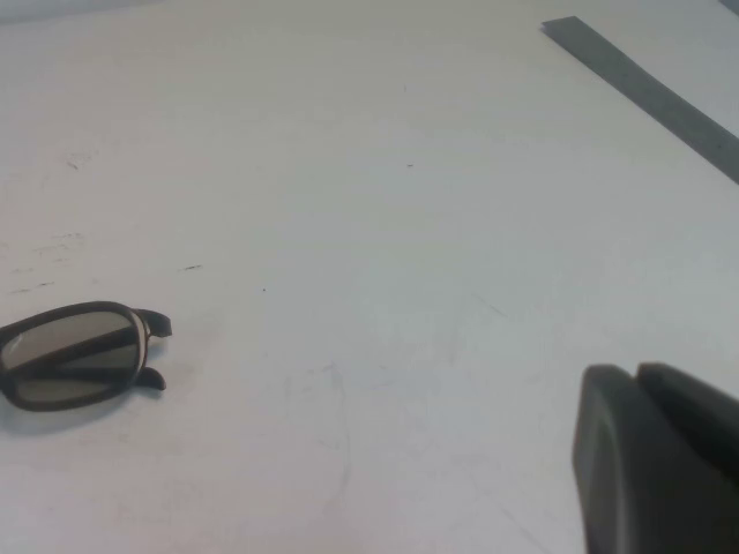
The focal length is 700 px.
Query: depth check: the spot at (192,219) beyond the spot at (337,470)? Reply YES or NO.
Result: YES.
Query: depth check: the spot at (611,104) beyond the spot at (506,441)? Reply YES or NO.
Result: YES.
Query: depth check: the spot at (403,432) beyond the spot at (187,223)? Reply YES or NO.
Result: NO.
